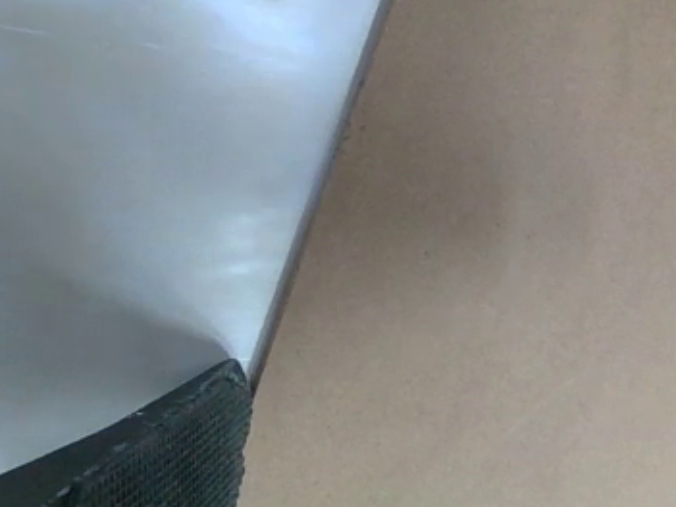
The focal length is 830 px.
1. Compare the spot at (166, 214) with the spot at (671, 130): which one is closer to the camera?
spot at (166, 214)
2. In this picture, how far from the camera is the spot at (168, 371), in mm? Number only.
147
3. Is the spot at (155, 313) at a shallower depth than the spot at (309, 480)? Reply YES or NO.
YES
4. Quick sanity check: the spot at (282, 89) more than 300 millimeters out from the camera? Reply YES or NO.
NO
